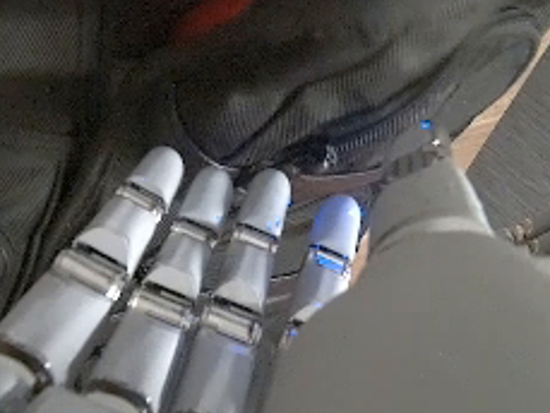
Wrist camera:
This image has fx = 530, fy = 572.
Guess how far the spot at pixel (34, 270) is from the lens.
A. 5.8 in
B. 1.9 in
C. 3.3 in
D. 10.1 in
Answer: D
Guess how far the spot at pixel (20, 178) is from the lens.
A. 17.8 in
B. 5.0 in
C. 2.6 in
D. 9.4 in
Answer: D
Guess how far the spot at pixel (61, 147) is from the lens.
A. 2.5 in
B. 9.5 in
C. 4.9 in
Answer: B
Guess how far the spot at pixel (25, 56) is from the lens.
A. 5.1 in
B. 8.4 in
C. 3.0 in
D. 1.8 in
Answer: B
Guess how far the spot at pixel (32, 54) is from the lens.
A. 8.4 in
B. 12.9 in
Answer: A
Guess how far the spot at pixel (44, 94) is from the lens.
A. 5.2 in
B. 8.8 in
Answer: B
